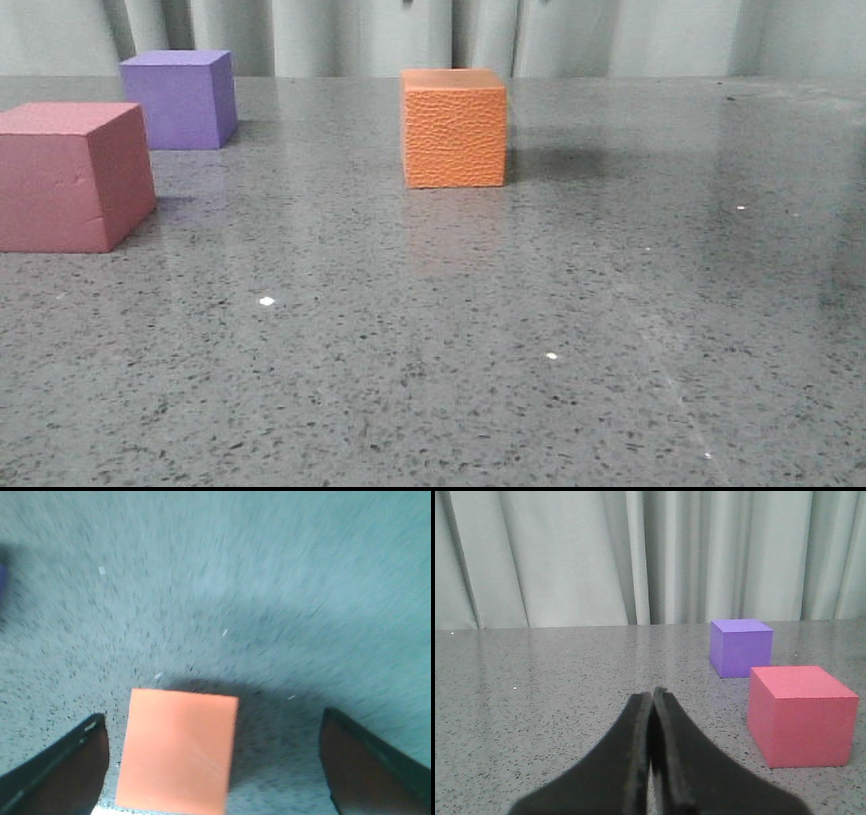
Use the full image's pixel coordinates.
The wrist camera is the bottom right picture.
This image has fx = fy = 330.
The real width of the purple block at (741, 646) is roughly 8.2 cm.
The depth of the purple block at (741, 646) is 39.9 cm.
